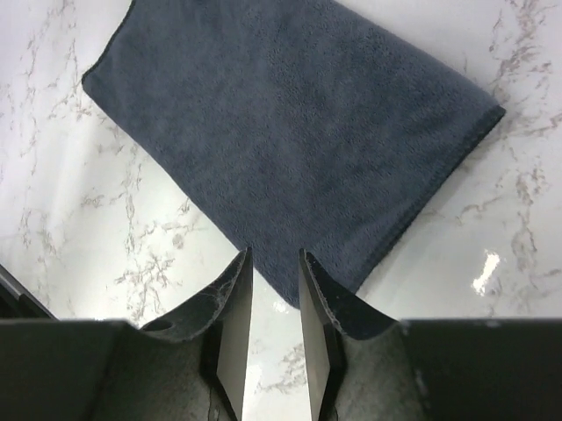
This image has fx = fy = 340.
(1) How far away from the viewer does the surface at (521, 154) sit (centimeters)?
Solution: Maybe 18.6 cm.
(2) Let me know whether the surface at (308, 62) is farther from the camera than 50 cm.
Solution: no
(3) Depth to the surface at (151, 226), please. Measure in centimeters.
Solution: It's roughly 31.5 cm from the lens.
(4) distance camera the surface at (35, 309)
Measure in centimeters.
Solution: It's about 40.5 cm away.
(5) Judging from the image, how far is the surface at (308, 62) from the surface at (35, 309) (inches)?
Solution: roughly 16.4 in
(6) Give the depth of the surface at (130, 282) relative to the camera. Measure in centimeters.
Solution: Roughly 33.1 cm from the viewpoint.
